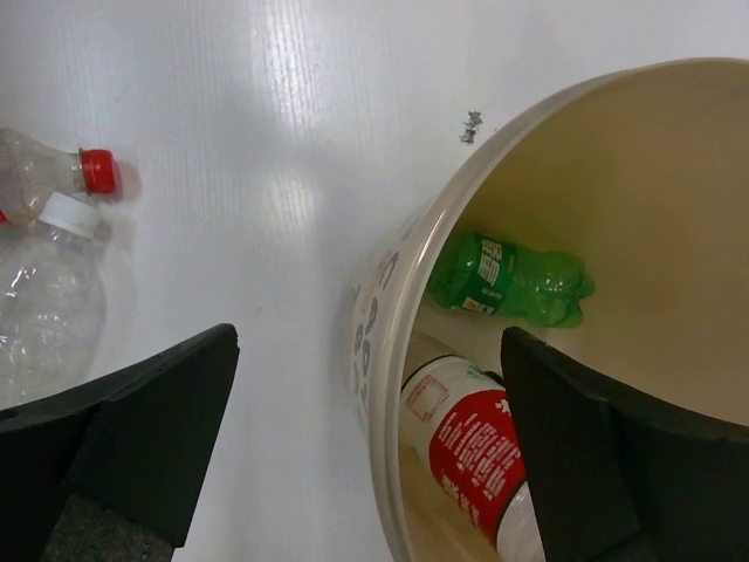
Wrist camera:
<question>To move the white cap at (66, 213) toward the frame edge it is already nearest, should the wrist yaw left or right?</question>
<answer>right</answer>
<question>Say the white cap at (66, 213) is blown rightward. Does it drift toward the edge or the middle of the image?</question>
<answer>the middle</answer>
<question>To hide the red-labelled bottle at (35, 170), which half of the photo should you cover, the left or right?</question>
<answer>left</answer>
